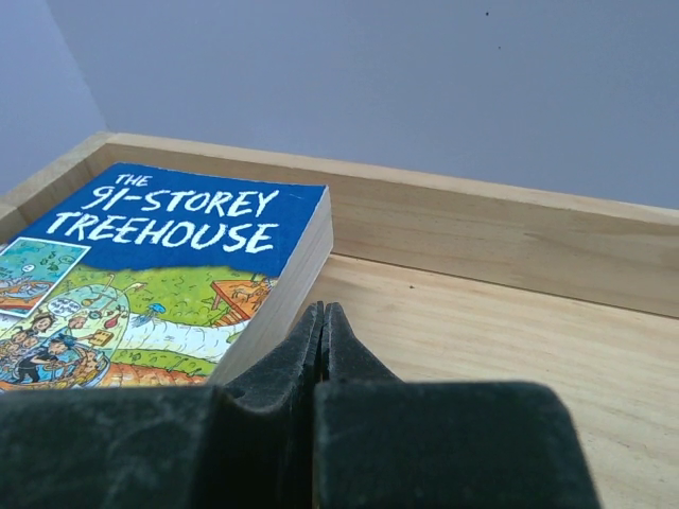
From the camera's point of view, which is nearer: the point at column 564, row 157 or the point at column 394, row 367? Reply in plain English.
Of the point at column 564, row 157 and the point at column 394, row 367, the shallower in depth is the point at column 394, row 367.
Camera-wise, the point at column 204, row 190 or the point at column 425, row 33, which is closer? Reply in plain English.
Between the point at column 425, row 33 and the point at column 204, row 190, the nearer to the camera turns out to be the point at column 204, row 190.
What depth would a depth sensor at the camera report for the point at column 92, row 180? Reply in plain English.
From where the picture was taken, the point at column 92, row 180 is about 8.4 inches away.
Estimate the real-world distance between the point at column 54, row 40 and the point at column 564, row 157. Reply in plain English.
distance from the point at column 54, row 40 to the point at column 564, row 157 is roughly 26.3 inches
